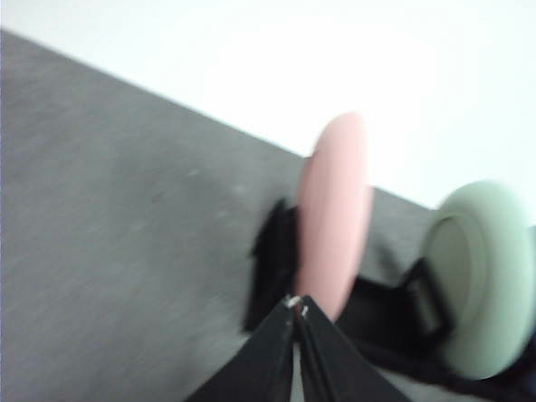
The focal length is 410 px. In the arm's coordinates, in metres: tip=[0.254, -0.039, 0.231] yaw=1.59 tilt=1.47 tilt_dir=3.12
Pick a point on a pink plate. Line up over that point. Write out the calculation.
Pink plate: pixel (334, 215)
Going straight down, the gripper lands: below the image
Offset right in the image ≈ 0.045 m
Offset up in the image ≈ 0.163 m
Image right, in the arm's axes = (cos(yaw), sin(yaw)) = (cos(1.59), sin(1.59)) = (-0.019, 1.000)
Image up, in the arm's axes = (-sin(yaw), cos(yaw)) = (-1.000, -0.019)
Move = offset right × image right + offset up × image up = 0.045 × (-0.019, 1.000) + 0.163 × (-1.000, -0.019) = (-0.164, 0.042) m
Target = tip + move = (0.254, -0.039) + (-0.164, 0.042) = (0.090, 0.003) m
Length of the move = √((-0.164)² + 0.042²) = 0.169 m
Already lined up (within 0.02 m)? 0.169 ≥ 0.02, so no
